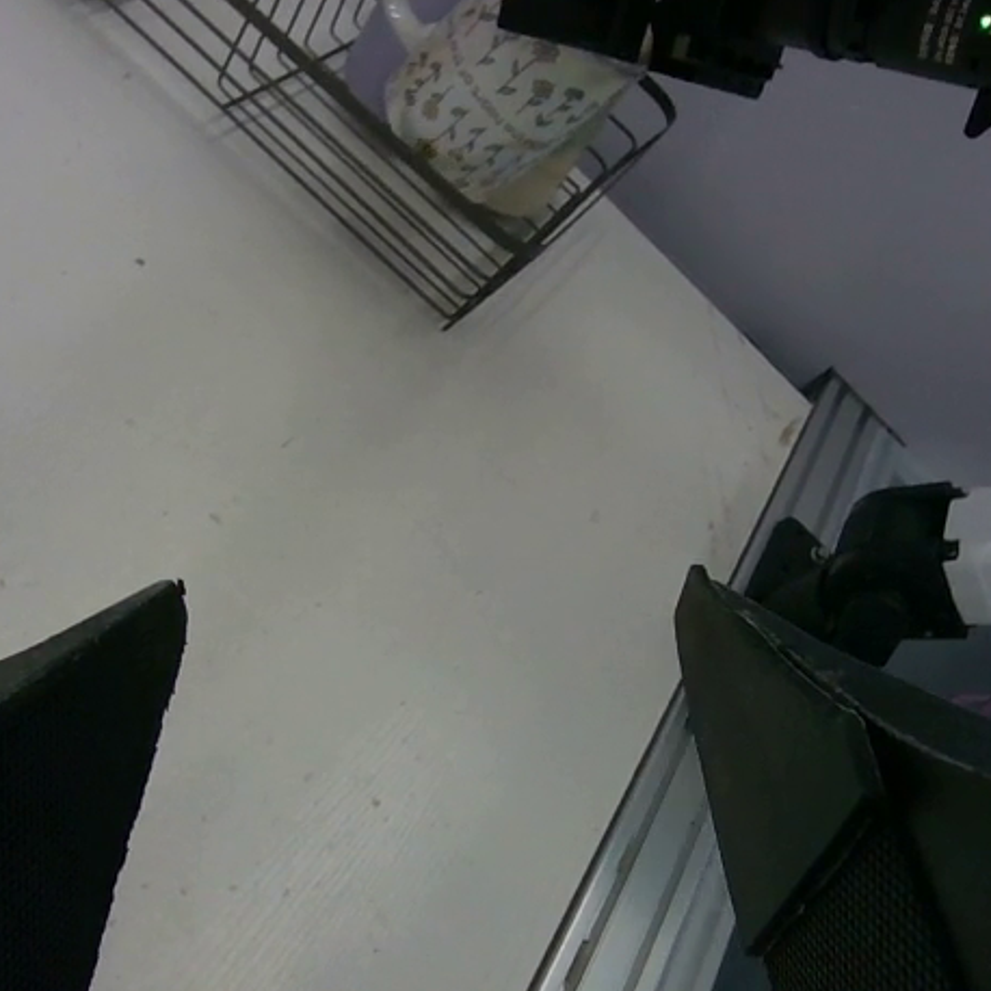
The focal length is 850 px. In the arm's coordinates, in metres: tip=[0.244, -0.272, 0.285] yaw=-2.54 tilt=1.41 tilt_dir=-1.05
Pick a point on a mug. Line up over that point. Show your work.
Mug: pixel (487, 102)
Where the gripper would land: (148, 850)
Gap right in the image ~ 0.075 m
Gap up in the image ~ 0.346 m
Image right, in the arm's axes = (cos(yaw), sin(yaw)) = (cos(-2.54), sin(-2.54)) = (-0.824, -0.566)
Image up, in the arm's axes = (-sin(yaw), cos(yaw)) = (0.566, -0.824)
Move = gap right * image right + gap up * image up = 0.075 * (-0.824, -0.566) + 0.346 * (0.566, -0.824) = (0.134, -0.328) m
Goal = tip + move = (0.244, -0.272) + (0.134, -0.328) = (0.378, -0.600) m
Length of the move = sqrt(0.134**2 + (-0.328)**2) = 0.354 m
Lined up already (within 0.02 m)? 0.354 >= 0.02, so no
